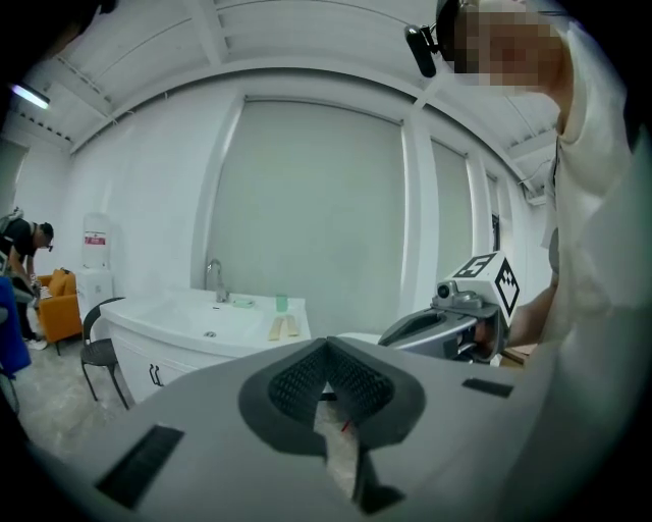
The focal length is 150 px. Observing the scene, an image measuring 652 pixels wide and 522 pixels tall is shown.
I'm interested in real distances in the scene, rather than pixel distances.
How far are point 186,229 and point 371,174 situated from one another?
4.716ft

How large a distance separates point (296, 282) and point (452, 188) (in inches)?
75.51

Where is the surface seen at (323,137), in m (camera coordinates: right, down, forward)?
(-0.016, -1.052, 1.093)

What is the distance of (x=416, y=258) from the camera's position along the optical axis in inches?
44.06

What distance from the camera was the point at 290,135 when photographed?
3.434ft

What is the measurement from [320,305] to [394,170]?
1336 millimetres

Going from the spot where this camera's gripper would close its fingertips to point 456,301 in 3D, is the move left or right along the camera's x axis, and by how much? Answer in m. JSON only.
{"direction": "right", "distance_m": 0.156}

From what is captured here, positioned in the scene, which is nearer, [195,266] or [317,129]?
[195,266]

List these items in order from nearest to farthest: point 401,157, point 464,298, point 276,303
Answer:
point 464,298
point 276,303
point 401,157

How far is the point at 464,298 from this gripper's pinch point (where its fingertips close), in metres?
0.16

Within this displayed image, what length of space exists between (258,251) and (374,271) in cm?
89.6

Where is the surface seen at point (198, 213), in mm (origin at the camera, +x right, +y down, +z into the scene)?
(-837, -316, 821)

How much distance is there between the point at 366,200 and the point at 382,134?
77.2cm

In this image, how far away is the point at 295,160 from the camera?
106.4 centimetres

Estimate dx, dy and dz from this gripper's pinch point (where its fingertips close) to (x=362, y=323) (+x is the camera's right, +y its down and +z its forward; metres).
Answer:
(0.293, 0.456, 1.083)

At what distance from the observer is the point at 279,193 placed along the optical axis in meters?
1.05

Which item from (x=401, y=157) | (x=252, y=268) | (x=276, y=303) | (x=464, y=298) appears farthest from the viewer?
(x=401, y=157)

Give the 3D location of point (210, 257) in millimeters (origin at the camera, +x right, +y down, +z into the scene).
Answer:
(-839, -30, 974)

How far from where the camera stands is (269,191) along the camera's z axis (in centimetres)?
104.0

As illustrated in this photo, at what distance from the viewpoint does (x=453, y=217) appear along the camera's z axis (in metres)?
1.34

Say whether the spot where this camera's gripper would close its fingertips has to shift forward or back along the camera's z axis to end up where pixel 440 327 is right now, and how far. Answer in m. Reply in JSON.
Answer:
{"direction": "forward", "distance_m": 0.022}

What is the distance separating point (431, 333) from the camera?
0.426 feet

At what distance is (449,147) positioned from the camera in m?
1.33

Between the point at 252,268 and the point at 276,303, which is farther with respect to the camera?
the point at 252,268

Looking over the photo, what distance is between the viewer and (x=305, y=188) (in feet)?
3.56

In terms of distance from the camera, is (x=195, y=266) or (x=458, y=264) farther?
(x=458, y=264)

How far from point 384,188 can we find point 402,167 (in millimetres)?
339
